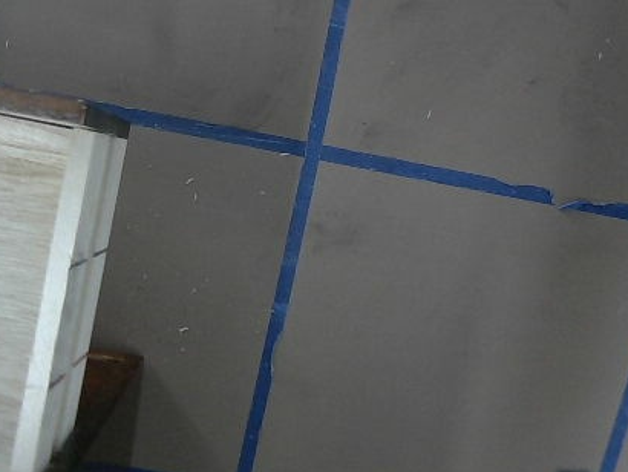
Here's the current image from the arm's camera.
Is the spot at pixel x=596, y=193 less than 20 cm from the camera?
no
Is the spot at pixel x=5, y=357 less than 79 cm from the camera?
yes
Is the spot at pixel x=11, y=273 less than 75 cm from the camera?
yes
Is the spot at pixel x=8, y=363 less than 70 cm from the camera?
yes
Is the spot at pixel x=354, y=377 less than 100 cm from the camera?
yes
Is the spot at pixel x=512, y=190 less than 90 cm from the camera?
yes
